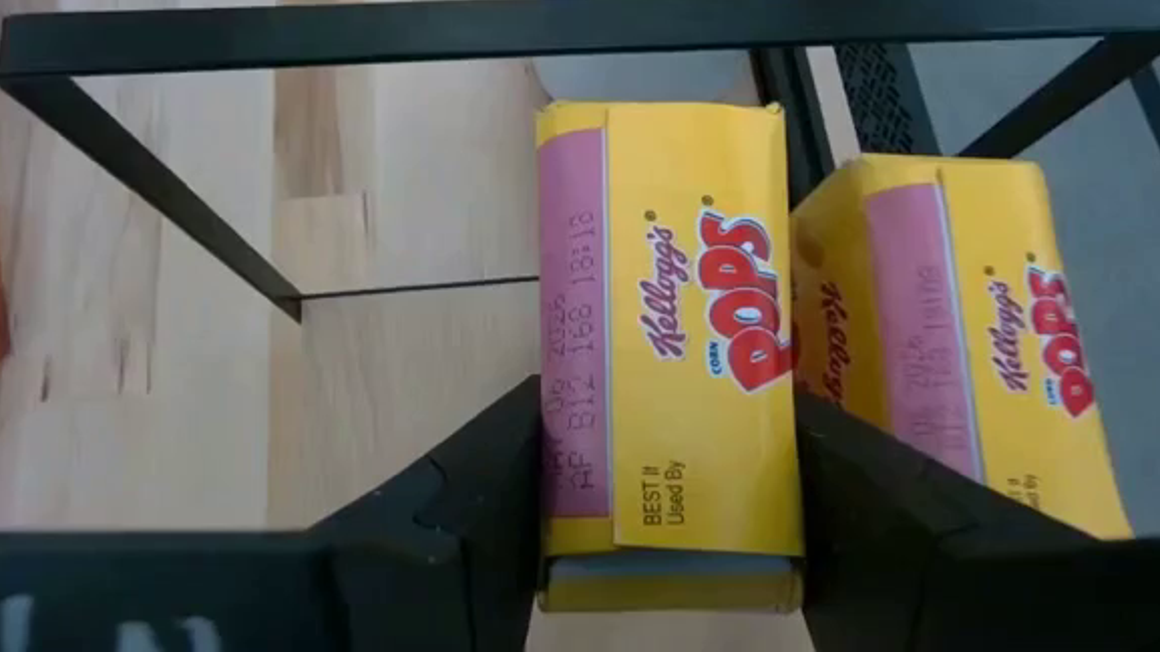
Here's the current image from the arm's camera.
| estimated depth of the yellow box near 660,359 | 9 cm |
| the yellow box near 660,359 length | 7 cm |
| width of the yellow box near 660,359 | 3 cm |
